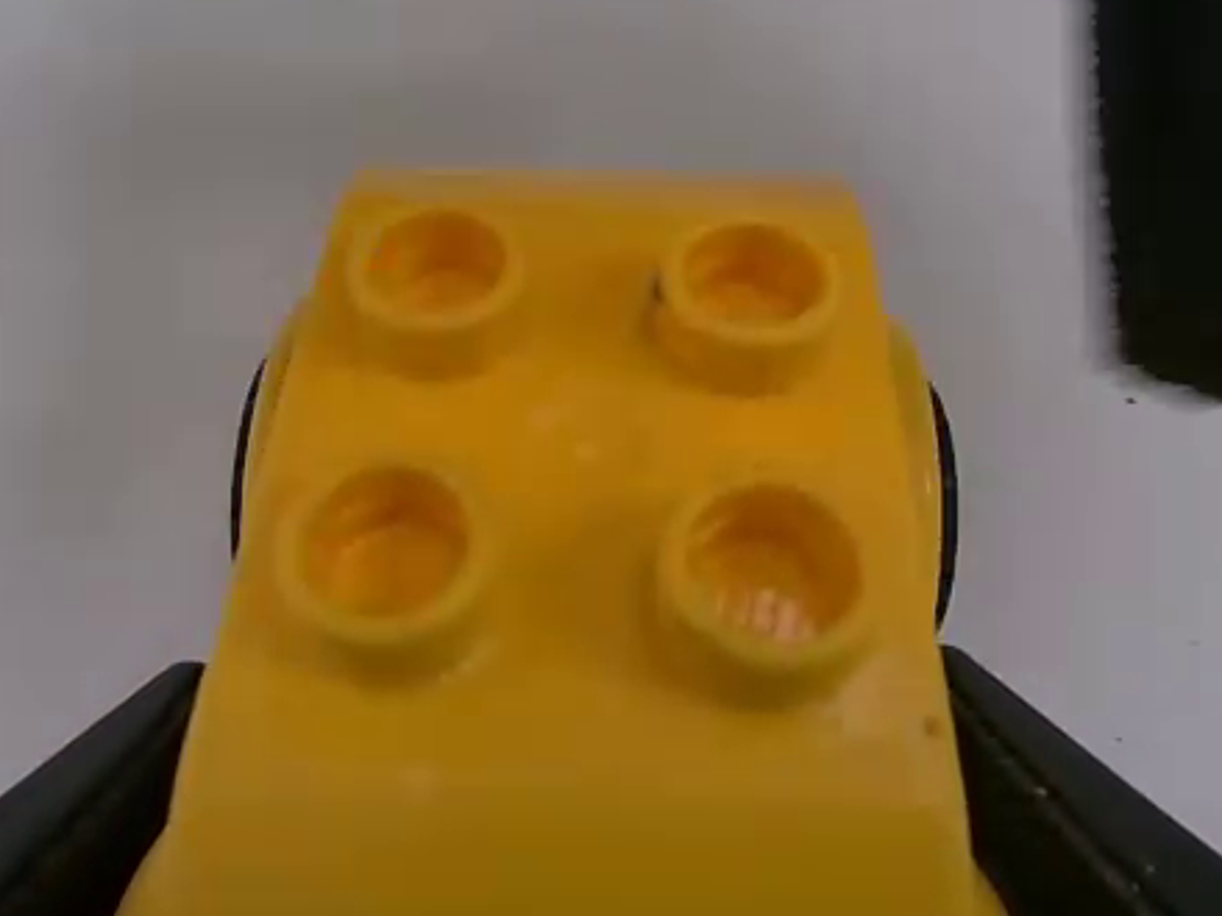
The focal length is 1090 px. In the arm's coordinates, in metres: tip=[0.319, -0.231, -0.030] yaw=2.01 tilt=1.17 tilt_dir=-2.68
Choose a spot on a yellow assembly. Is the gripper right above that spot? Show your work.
Yellow assembly: pixel (549, 622)
Going straight down, the gripper lands at: (561, 719)
Error right in the image ≈ 0.001 m
Error up in the image ≈ -0.008 m (measured in the arm's xy plane; from this camera angle, the point appears above the landing spot)
Image right, in the arm's axes = (cos(yaw), sin(yaw)) = (cos(2.01), sin(2.01)) = (-0.425, 0.905)
Image up, in the arm's axes = (-sin(yaw), cos(yaw)) = (-0.905, -0.425)
Move = error right × image right + error up × image up = 0.001 × (-0.425, 0.905) + (-0.008) × (-0.905, -0.425) = (0.007, 0.004) m
Target = tip + move = (0.319, -0.231) + (0.007, 0.004) = (0.326, -0.227) m
Distance to move = √(0.007² + 0.004²) = 0.008 m
Lined up (within 0.02 m)? 0.008 < 0.02, so yes
